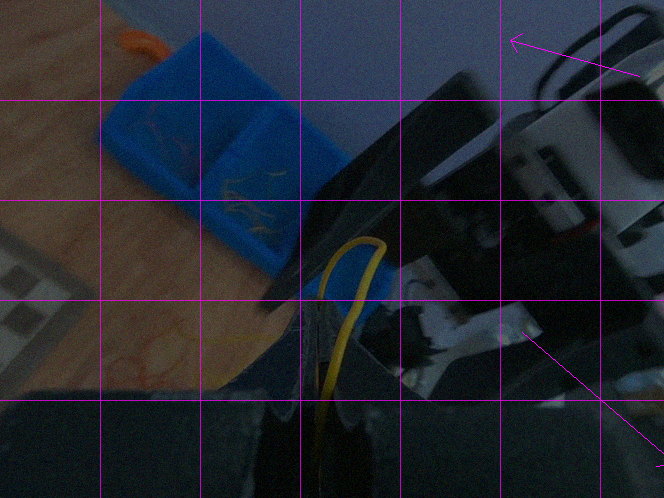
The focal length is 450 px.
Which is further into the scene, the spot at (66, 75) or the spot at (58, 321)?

The spot at (66, 75)

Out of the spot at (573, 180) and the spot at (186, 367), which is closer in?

The spot at (573, 180)

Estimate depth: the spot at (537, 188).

18.3 centimetres

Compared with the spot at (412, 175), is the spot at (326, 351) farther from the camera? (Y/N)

N

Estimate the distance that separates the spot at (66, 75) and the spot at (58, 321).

37.9 centimetres

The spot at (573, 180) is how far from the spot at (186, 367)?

50.6 centimetres

